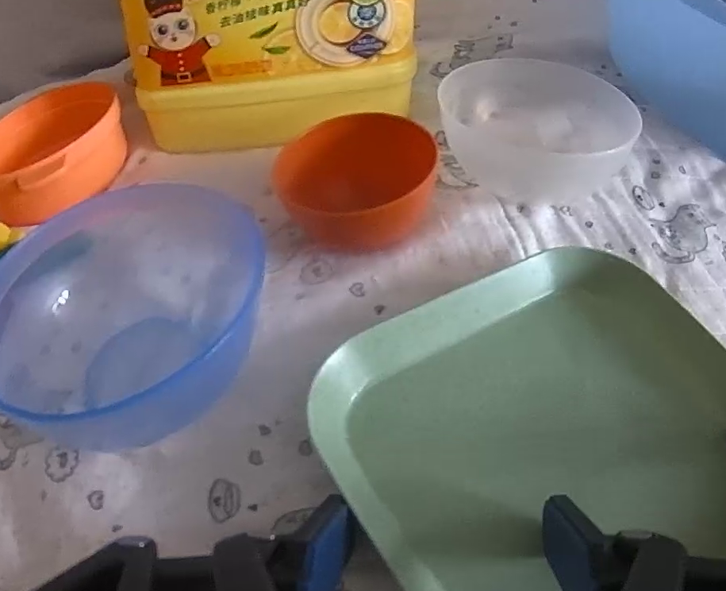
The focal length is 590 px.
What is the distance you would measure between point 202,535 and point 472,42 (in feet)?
1.024

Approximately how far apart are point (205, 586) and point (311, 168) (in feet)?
0.619

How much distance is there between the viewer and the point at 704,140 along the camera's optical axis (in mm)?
283

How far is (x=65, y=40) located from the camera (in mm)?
390

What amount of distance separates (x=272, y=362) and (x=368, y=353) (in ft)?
0.116

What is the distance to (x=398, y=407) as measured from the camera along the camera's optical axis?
191 mm

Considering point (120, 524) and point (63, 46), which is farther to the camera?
point (63, 46)

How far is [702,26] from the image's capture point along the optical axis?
0.735ft

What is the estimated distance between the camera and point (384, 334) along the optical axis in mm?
197

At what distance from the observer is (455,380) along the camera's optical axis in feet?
0.646

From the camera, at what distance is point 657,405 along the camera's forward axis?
18.3 centimetres

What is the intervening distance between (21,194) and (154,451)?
0.159 metres

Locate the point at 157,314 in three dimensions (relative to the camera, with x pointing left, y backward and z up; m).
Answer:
(0.081, -0.224, -0.006)

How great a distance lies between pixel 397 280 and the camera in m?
0.228

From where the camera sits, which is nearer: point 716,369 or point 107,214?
point 716,369

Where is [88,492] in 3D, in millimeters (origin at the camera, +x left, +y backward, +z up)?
(93, -173, -61)

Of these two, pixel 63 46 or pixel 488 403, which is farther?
pixel 63 46

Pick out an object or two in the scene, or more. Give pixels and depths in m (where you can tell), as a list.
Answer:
- clear bowl (539,122)
- orange-brown bowl (353,175): 0.252 m
- green square plate (542,428): 0.181 m
- blue translucent bowl (116,324): 0.220 m
